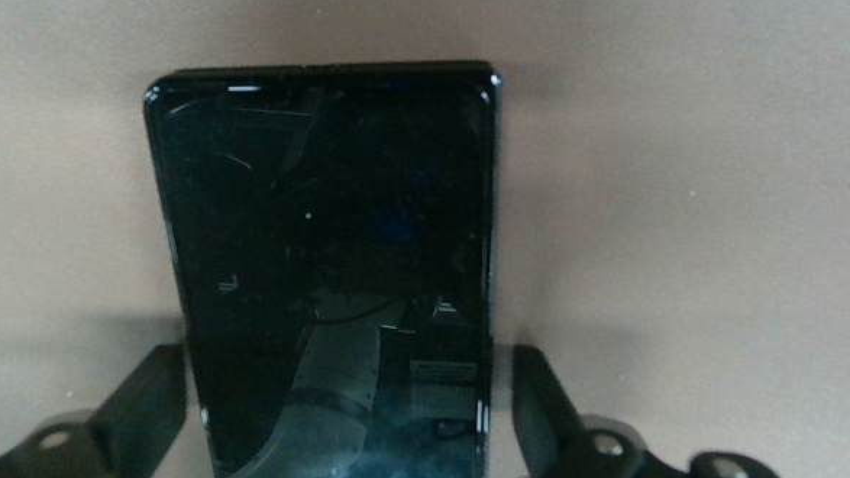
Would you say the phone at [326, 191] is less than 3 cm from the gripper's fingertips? no
